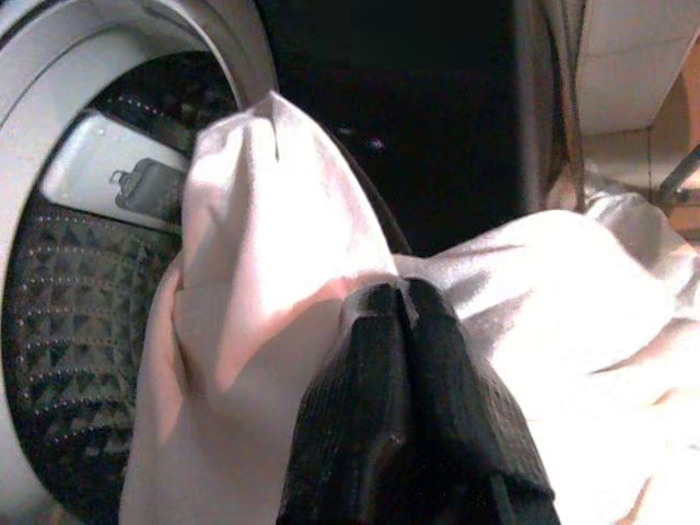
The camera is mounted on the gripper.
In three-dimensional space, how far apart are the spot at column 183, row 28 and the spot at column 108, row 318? Approx. 36.1 cm.
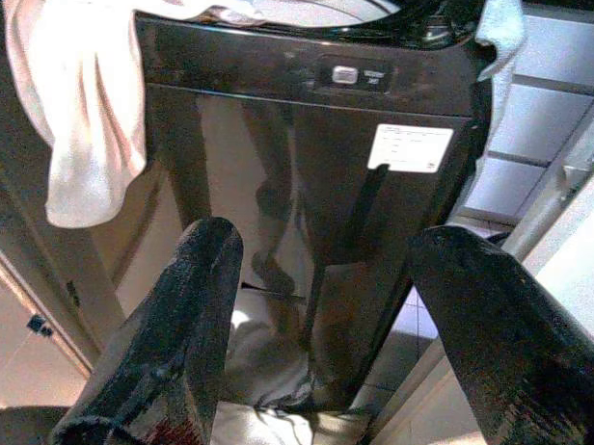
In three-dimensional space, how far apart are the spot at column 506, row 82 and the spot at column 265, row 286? Approx. 36.7 cm.
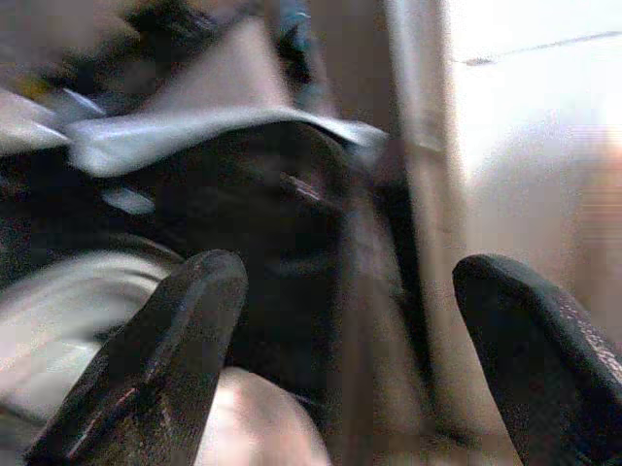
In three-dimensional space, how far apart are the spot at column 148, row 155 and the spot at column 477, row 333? Approx. 33.9 cm.
